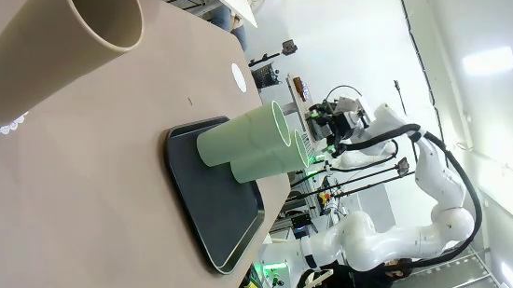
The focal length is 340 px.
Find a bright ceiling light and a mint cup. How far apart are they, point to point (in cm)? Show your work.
Bright ceiling light: pixel (492, 61), depth ~ 253.8 cm
Mint cup: pixel (256, 132), depth ~ 54.8 cm
Difference across the image ~ 234.3 cm
Depth difference = 253.8 - 54.8 = 199.0 cm
Total distance = sqrt(difference across the image**2 + depth difference**2) = sqrt(234.3**2 + 199.0**2) = 307.4 cm
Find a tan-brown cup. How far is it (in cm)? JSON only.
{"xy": [80, 20], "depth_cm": 15.0}
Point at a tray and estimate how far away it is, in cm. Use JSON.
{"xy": [223, 208], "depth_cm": 64.3}
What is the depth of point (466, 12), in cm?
262.4
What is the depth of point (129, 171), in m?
0.40
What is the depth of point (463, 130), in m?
3.56
